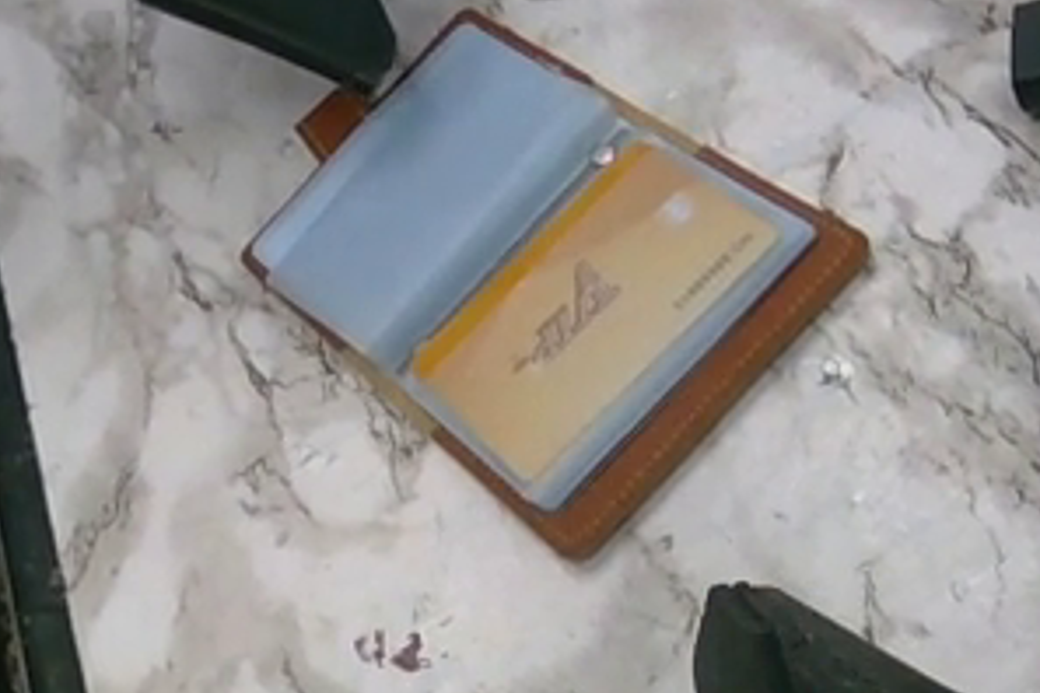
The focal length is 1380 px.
> Give the depth of the holder located at <758, 348> relative to the camera. Report lengths in millimeters.
320 mm.
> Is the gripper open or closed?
The gripper is open, with its dark jaws apart.
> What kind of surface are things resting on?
A white and grey marble-patterned surface.
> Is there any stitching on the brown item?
Yes, along its edge.
> How long is the thing located at <439, 190>, as best you can tell (millimeters)?
95 mm.
